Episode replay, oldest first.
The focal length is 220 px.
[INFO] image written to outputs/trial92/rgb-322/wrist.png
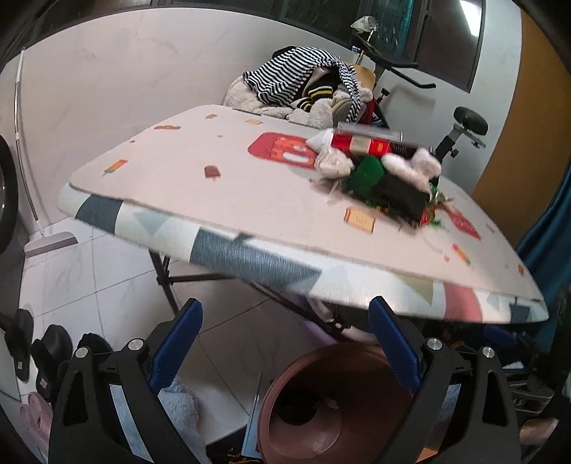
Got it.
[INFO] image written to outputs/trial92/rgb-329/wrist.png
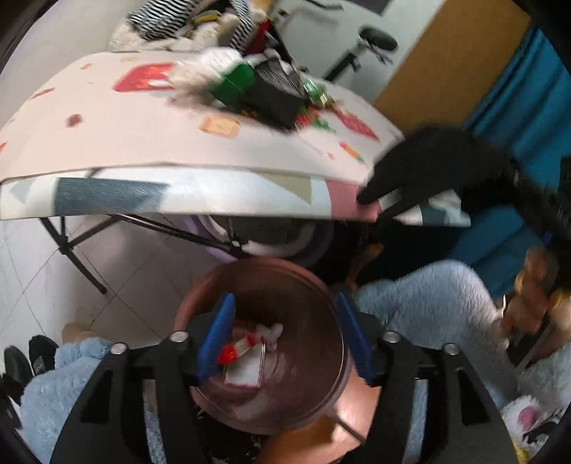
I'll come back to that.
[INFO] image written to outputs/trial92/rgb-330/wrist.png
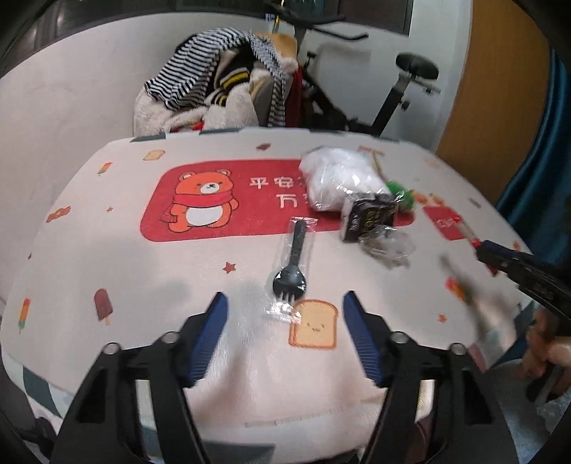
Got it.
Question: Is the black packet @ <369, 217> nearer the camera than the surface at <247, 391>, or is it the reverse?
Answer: The surface at <247, 391>.

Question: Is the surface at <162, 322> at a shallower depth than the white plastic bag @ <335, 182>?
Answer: Yes.

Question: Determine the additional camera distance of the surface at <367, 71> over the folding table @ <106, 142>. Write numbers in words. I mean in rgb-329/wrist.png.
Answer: Eighty centimetres.

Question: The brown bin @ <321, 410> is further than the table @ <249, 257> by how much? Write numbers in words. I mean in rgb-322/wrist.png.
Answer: Eighteen centimetres.

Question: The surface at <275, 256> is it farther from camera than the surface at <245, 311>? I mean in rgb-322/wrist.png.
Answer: No.

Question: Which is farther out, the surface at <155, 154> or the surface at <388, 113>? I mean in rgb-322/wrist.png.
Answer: The surface at <388, 113>.

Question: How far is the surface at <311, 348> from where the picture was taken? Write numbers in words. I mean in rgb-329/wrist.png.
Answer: Thirty-nine centimetres.

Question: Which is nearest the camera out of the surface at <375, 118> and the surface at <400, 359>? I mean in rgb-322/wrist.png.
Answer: The surface at <400, 359>.

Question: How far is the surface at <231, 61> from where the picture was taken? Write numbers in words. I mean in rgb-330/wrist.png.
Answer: Fifty-seven centimetres.

